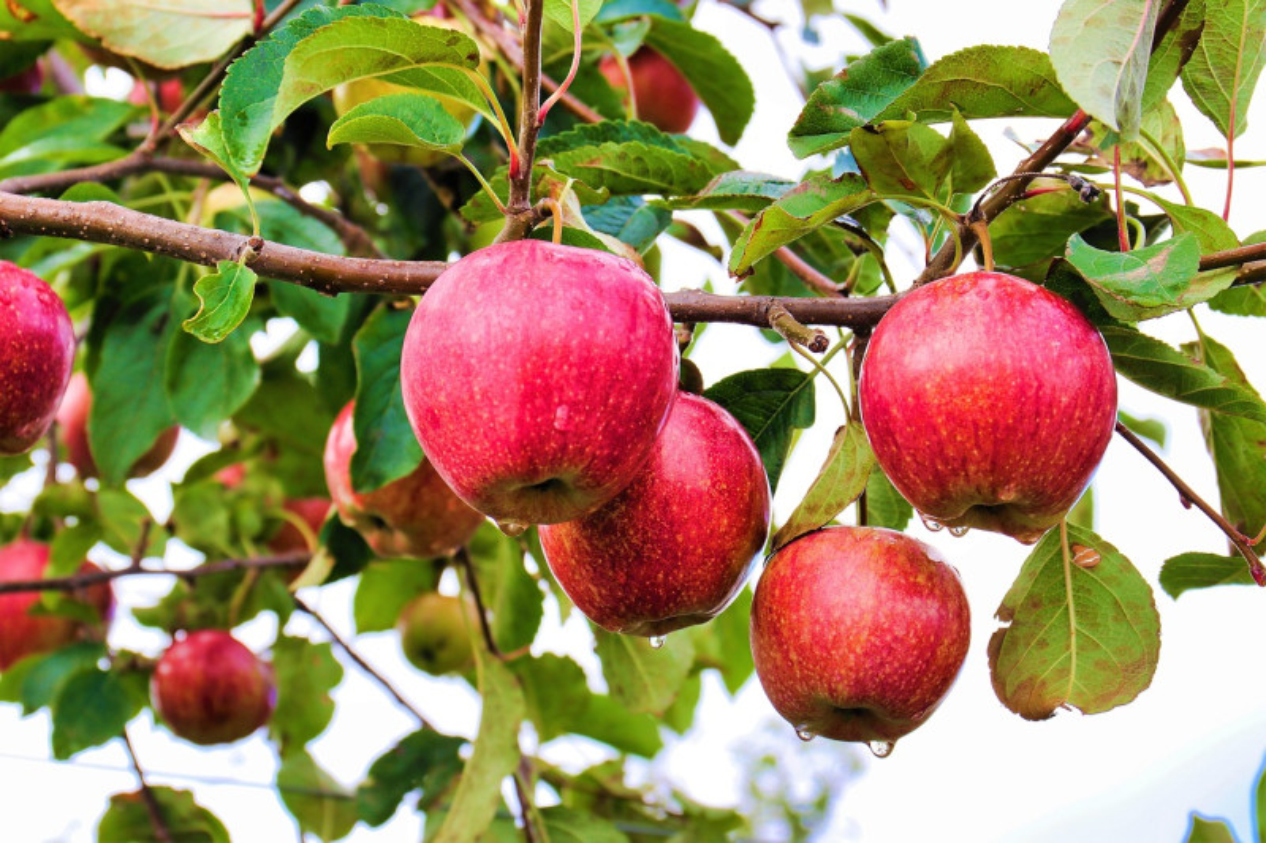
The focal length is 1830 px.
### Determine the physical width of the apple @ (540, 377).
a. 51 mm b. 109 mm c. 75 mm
c.

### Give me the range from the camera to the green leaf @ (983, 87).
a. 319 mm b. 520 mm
b.

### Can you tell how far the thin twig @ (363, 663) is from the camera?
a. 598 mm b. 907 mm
b.

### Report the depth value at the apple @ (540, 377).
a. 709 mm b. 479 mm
b.

